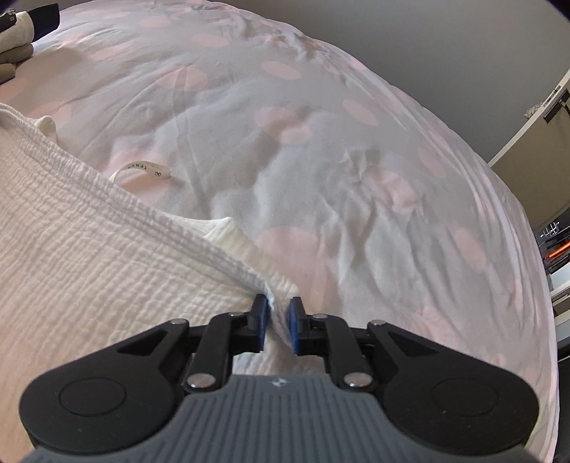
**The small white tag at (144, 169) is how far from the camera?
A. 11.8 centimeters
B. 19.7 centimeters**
B

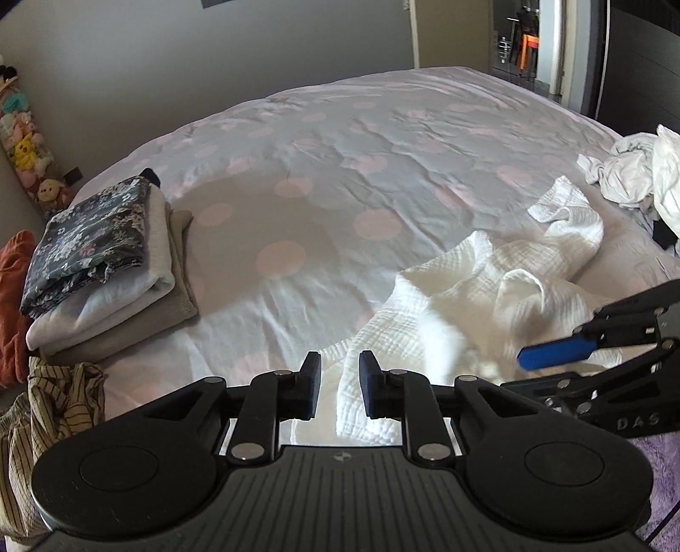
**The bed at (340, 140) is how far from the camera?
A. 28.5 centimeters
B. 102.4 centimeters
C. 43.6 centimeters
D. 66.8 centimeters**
D

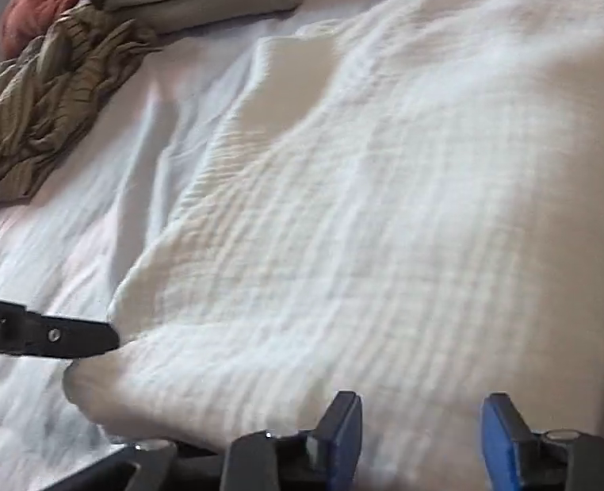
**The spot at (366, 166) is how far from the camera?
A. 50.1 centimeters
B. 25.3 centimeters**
B

